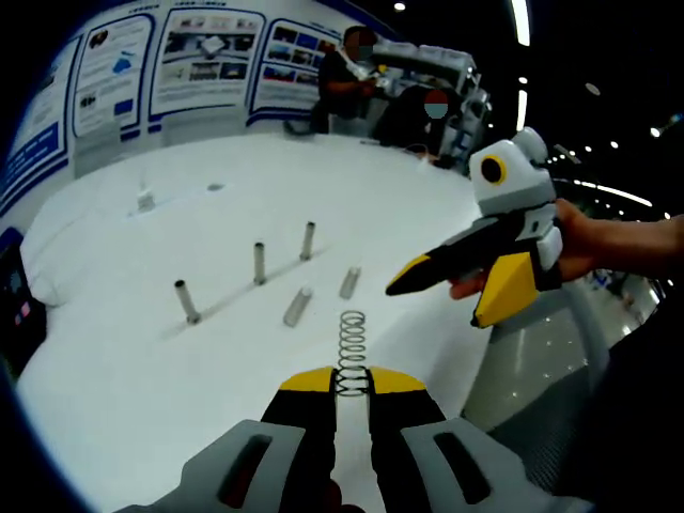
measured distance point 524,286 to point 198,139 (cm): 114.6
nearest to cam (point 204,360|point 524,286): point 524,286
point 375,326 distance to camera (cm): 26.3
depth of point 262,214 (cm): 38.9
